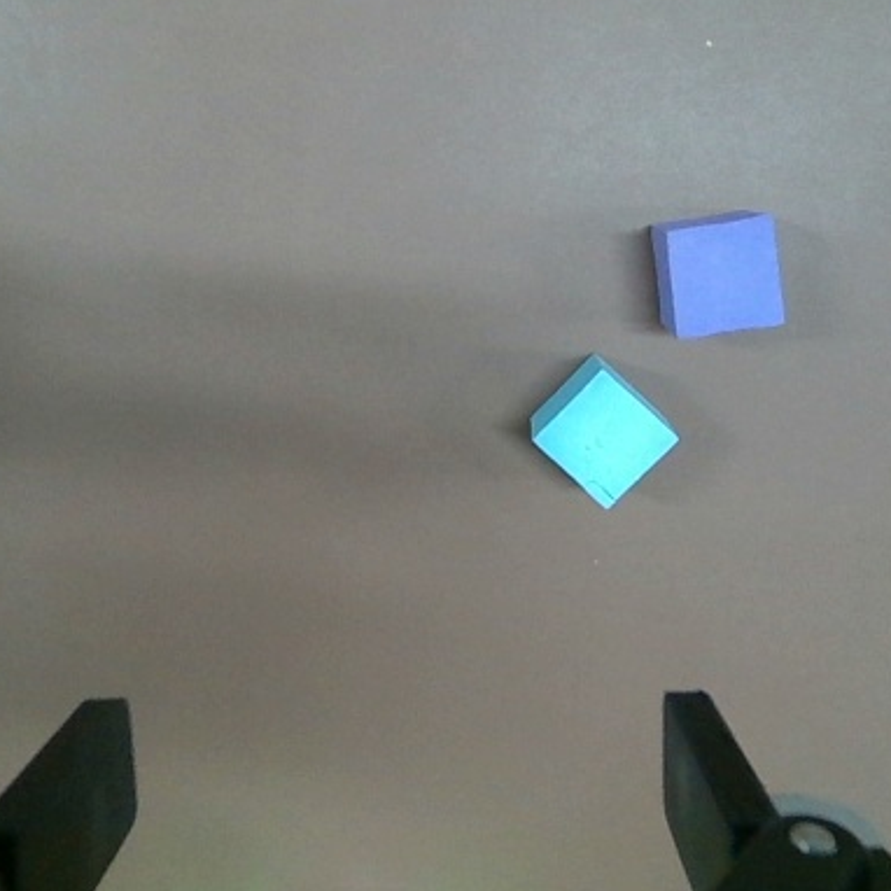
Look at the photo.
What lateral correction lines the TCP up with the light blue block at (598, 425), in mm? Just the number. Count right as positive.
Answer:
93
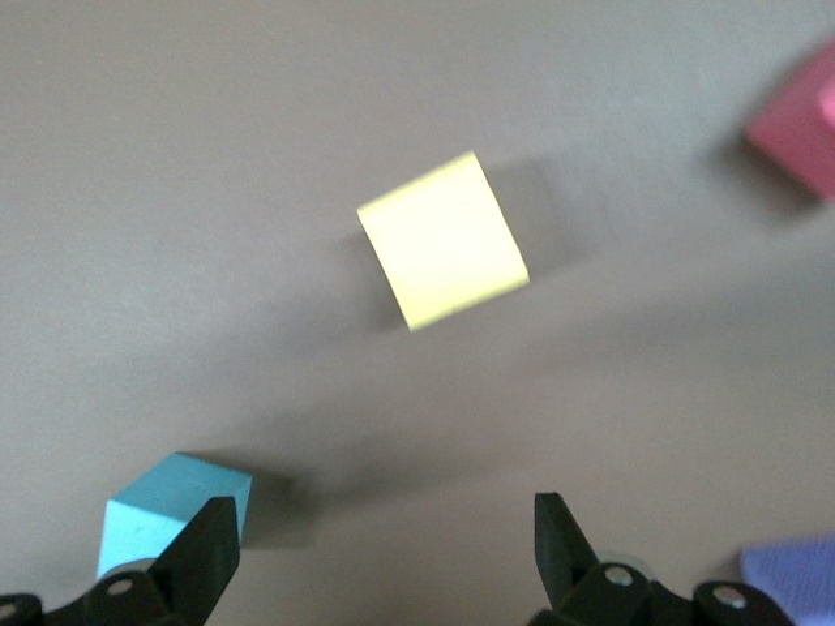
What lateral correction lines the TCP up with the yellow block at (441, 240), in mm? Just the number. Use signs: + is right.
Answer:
21
